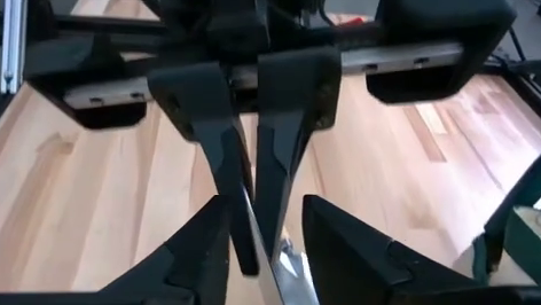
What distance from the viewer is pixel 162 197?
0.37 metres

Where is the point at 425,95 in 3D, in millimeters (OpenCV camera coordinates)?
(71, -26, 178)

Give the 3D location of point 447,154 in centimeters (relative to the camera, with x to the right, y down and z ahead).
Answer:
(21.7, 0.2, 47.9)

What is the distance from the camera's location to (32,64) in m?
0.14

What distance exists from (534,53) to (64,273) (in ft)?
10.09

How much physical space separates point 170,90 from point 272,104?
1.51 inches

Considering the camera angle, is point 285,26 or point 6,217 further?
point 6,217

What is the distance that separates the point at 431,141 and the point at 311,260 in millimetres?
441

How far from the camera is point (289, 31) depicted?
0.15 meters

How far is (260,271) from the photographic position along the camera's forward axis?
128mm

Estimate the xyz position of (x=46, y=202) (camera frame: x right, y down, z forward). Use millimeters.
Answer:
(-218, 48, 343)

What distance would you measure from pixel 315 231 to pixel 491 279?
19.2cm

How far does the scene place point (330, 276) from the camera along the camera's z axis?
0.282ft

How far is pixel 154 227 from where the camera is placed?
0.34 meters

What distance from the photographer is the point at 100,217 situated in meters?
0.34

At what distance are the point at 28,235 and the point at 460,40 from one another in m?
0.36

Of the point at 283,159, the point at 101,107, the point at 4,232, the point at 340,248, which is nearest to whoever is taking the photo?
the point at 340,248

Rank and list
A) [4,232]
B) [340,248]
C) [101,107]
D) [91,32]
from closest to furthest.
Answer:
[340,248] < [101,107] < [4,232] < [91,32]

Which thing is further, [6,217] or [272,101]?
[6,217]

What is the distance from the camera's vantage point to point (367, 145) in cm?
47.0

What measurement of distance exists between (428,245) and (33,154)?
1.373 ft

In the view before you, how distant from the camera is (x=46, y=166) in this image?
0.37 m

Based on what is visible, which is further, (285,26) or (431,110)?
(431,110)
